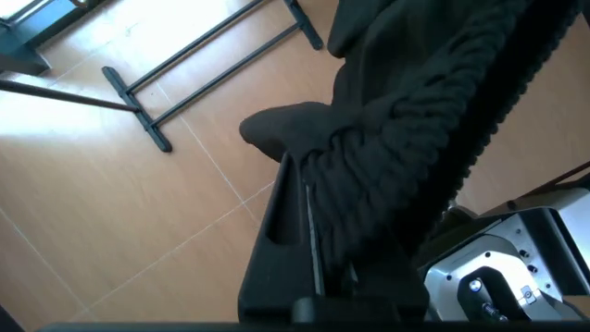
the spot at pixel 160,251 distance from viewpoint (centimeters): 129
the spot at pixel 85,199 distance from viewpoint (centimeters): 125
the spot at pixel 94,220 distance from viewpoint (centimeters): 126
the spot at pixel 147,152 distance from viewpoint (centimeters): 125
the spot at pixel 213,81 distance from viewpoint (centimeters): 123
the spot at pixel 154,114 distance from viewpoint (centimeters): 124
